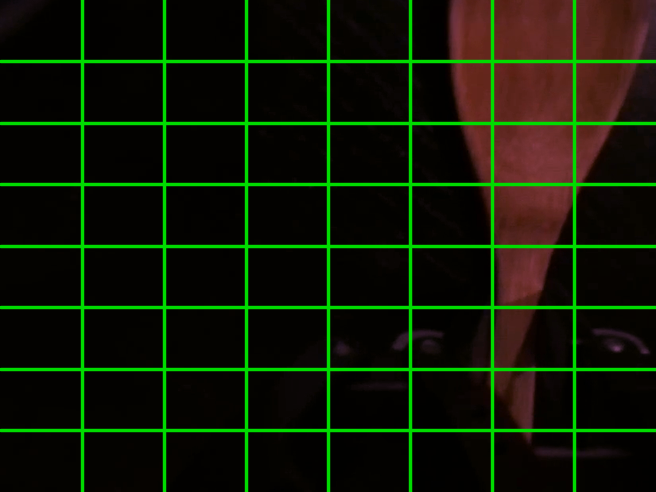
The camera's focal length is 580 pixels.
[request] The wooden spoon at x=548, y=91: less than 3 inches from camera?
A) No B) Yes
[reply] A
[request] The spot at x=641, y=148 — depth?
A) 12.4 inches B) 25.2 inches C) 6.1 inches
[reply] C
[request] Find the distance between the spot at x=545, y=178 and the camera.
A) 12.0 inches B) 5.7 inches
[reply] B
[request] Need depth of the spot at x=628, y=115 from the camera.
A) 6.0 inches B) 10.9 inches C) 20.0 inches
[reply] A
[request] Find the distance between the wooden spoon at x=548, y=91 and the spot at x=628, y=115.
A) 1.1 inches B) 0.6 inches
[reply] A
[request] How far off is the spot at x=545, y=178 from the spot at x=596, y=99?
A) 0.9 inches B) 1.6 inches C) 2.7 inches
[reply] A
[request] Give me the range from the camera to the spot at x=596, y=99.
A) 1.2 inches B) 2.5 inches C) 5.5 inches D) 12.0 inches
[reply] C
